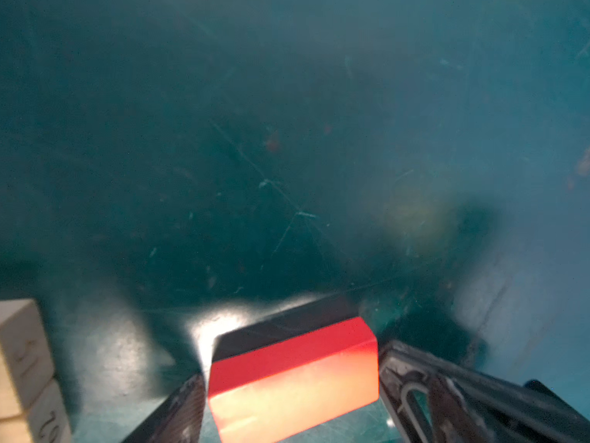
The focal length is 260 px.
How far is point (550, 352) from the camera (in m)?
0.160
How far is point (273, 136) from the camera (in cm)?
8.0
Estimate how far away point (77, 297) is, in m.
0.077
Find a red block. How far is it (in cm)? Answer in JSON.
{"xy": [289, 386], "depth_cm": 8.9}
